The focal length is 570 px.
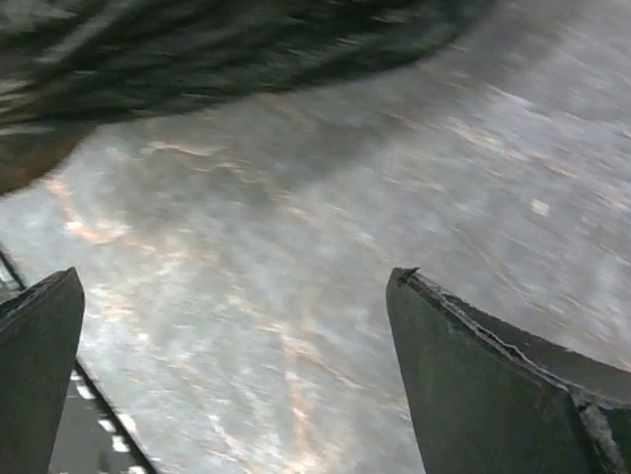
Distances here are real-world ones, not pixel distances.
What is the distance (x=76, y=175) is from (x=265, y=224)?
11.2cm

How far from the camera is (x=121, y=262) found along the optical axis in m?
0.296

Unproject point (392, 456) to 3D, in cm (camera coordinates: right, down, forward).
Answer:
(3.4, 10.0, 27.2)

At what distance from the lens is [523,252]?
26.9cm

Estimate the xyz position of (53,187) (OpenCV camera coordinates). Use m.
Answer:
(-0.147, -0.028, 0.304)

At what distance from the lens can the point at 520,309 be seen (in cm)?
26.8

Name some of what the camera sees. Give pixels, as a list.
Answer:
- bag [184, 4]

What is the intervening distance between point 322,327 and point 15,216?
18.4 cm

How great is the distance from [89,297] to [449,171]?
0.641ft

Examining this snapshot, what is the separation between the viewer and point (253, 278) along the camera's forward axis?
0.937 feet

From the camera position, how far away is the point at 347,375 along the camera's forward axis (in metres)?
0.277

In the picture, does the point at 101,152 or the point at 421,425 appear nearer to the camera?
the point at 421,425

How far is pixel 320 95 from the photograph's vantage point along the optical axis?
0.285 meters

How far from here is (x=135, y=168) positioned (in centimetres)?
29.8

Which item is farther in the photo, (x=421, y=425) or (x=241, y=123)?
(x=241, y=123)

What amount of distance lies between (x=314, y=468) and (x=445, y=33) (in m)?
0.211

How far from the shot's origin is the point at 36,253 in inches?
11.96

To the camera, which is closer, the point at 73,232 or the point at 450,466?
the point at 450,466
